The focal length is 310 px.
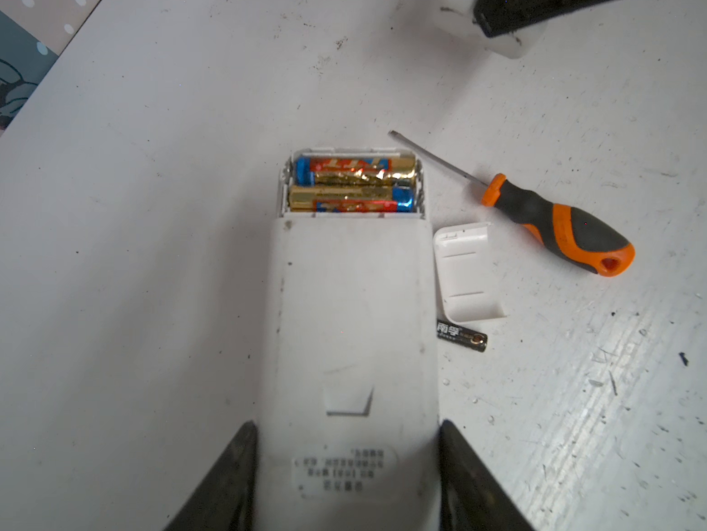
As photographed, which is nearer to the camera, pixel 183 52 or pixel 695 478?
pixel 695 478

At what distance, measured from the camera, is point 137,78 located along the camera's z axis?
10.18 inches

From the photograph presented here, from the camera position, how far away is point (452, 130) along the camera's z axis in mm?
210

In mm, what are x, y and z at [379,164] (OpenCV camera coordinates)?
(9, -33, 108)

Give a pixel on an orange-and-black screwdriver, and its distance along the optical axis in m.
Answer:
(557,224), 0.169 m

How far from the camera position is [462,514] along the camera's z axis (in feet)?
0.25

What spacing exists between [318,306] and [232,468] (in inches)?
1.71

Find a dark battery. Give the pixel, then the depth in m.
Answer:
(463,335), 0.177 m

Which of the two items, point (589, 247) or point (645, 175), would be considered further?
point (645, 175)

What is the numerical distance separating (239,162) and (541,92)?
216mm

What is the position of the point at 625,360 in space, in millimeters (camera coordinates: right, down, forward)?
(148, 48, 172)

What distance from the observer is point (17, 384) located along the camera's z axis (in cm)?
22.1

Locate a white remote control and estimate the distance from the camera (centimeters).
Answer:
[349, 324], 9.1 centimeters

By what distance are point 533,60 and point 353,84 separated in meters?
0.12

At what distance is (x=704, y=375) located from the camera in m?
0.17

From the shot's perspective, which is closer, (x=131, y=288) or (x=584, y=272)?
(x=584, y=272)

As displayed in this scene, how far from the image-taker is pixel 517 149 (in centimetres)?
20.2

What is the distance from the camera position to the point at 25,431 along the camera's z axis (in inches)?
8.40

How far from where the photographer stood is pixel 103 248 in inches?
9.12

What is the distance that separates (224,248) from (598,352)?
23.9 cm
